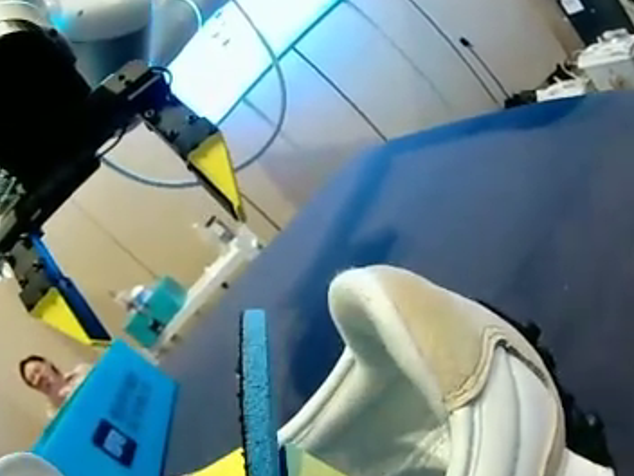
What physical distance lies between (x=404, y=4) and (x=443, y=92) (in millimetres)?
595

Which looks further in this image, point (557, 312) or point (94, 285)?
point (94, 285)

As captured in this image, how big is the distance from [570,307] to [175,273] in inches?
92.07

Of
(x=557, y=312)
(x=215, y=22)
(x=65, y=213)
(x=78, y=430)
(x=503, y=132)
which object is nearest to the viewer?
(x=557, y=312)

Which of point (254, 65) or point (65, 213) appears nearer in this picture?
point (254, 65)

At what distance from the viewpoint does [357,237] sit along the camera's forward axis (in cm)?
50.8

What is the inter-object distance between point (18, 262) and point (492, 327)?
0.673 feet

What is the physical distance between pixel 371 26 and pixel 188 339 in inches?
78.04

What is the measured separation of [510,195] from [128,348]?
0.607 m

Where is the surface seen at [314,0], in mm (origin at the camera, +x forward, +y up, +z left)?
(1379, 1001, -21)

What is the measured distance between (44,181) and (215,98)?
1.577m

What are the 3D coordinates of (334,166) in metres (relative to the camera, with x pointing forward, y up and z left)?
(2.168, 0.410, -0.102)

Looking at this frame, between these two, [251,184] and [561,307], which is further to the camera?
[251,184]

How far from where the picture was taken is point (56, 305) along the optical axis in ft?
0.467

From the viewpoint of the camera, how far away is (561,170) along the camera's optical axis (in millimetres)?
269

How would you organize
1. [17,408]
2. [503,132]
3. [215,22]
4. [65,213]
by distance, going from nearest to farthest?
1. [503,132]
2. [215,22]
3. [17,408]
4. [65,213]

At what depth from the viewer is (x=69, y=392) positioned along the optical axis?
1.472 m

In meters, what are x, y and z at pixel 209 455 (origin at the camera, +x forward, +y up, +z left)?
(0.329, -0.218, 0.106)

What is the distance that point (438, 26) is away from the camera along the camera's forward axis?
79.02 inches

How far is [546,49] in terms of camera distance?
2065 mm

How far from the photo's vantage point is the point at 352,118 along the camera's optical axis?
210.4 centimetres

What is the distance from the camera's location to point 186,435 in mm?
409

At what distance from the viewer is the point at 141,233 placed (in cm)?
218.5
